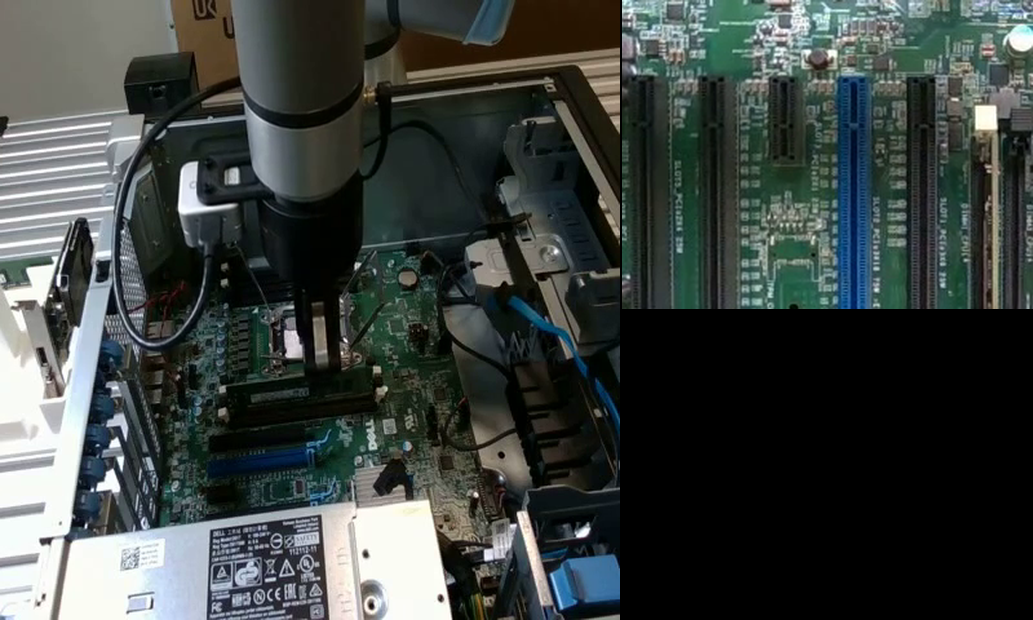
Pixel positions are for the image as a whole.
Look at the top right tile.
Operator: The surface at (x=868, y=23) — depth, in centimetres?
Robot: 20.3 centimetres
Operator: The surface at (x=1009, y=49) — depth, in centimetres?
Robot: 19.0 centimetres
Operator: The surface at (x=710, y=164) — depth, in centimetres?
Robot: 20.2 centimetres
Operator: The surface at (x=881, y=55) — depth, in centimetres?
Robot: 20.1 centimetres
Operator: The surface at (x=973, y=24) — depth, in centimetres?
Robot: 19.8 centimetres
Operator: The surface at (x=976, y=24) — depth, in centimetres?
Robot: 19.8 centimetres
